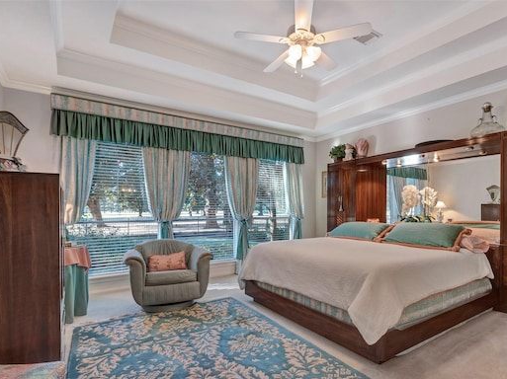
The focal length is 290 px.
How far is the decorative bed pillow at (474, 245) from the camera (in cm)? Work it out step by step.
Edges: (461, 238), (488, 249)
Real size ≈ 32.4 cm
Size in the image = sqrt((488 - 461)^2 + (249 - 238)^2) = 29 px
Distance from the camera = focal length * real size / size in the image = 290 * 32.4 / 29 = 324.0 cm
